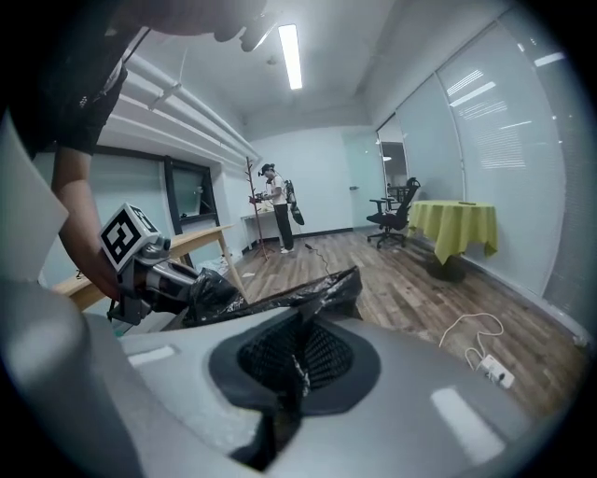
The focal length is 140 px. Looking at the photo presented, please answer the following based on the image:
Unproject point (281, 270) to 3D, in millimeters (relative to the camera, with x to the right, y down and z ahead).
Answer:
(-264, 436, 1915)

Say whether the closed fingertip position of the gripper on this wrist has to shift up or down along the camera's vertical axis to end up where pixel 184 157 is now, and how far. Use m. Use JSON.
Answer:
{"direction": "up", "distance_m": 1.275}

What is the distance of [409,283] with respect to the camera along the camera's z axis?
112.6cm

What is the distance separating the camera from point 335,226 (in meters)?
3.452

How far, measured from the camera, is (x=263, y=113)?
2.857 meters

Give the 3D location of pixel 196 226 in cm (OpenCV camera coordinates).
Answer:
(-170.8, -20.7, 200.0)

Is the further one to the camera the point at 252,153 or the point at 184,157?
the point at 252,153

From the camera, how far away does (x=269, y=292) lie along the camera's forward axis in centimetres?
141.2

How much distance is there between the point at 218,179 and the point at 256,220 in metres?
1.312

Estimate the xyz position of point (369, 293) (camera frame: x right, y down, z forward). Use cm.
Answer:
(62.4, 49.0, 113.8)

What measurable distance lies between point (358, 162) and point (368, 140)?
67.8 centimetres

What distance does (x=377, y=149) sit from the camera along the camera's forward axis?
288.0 centimetres

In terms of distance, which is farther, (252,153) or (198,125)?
(252,153)

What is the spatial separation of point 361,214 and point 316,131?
2330mm

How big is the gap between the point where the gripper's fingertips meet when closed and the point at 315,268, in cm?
175.1

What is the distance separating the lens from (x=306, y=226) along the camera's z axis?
3.504 m

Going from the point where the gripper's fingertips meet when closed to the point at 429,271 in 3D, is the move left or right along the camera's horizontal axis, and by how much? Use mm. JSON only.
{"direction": "right", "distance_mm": 1432}

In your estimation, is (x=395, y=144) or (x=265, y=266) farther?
(x=395, y=144)

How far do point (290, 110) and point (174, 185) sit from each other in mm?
3159

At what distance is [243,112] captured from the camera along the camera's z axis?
2759 mm

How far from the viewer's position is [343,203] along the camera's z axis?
328.4cm

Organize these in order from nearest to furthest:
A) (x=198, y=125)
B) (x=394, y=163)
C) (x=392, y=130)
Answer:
(x=198, y=125), (x=392, y=130), (x=394, y=163)

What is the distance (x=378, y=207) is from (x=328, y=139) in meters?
2.178

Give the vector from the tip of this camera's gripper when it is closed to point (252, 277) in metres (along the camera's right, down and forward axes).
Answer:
(-0.636, 0.468, 1.690)

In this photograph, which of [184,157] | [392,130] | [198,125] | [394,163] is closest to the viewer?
[198,125]

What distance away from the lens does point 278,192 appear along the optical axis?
2.333 m

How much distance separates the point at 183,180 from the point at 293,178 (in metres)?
2.307
